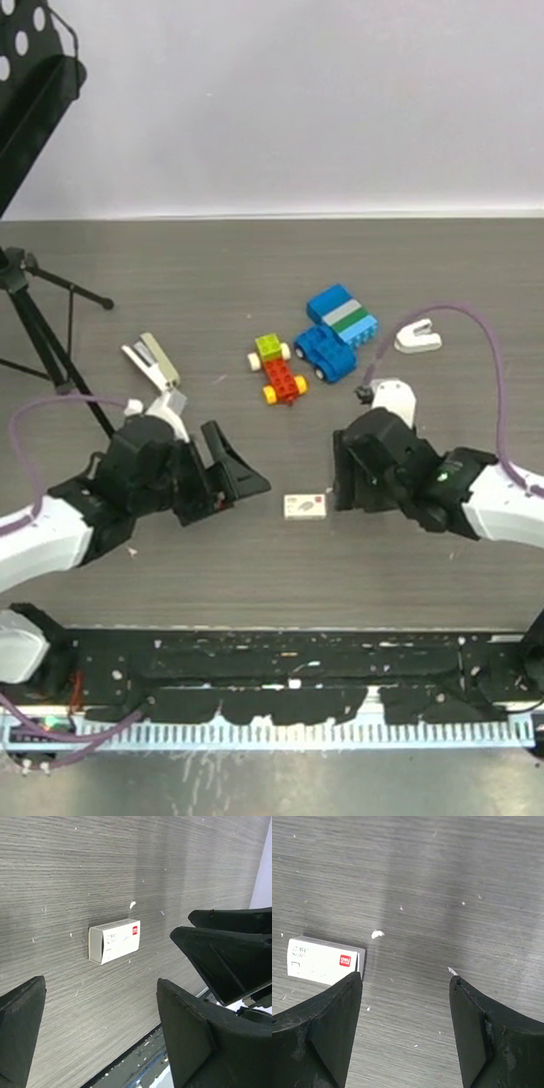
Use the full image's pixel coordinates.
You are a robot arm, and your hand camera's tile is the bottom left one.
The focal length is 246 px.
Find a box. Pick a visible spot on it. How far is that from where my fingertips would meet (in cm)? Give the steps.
Where the fingertips would meet: at (99, 982), depth ≈ 14.9 cm
Box: at (116, 940), depth ≈ 21.7 cm
Ahead = object depth − fingertip depth = 21.7 − 14.9 = 6.8 cm
Right of the fingertips ≈ 1.3 cm
Down from the fingertips ≈ -2.9 cm
Total distance = √(ahead² + right² + down²) = √(6.8² + 1.3² + (-2.9)²) = 7.5 cm
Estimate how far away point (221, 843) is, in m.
0.382
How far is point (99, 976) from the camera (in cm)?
23.9
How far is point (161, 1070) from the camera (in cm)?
43.1
